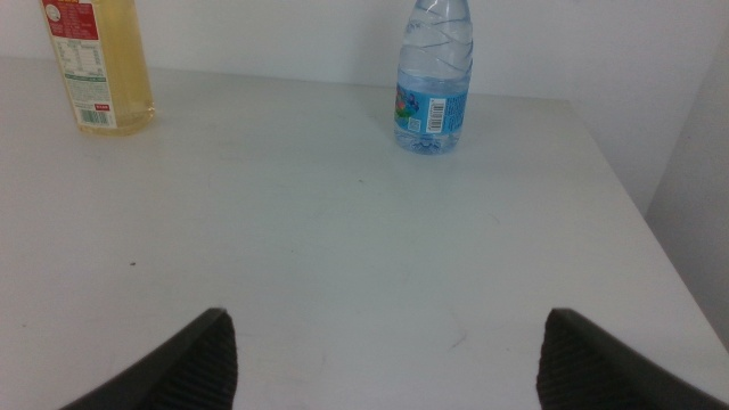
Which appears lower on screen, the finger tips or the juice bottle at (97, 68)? the finger tips
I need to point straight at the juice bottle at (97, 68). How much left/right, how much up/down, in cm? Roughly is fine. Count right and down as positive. (-23, -3)
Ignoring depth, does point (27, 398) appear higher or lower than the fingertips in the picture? lower
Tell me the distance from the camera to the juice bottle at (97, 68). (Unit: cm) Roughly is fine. 44
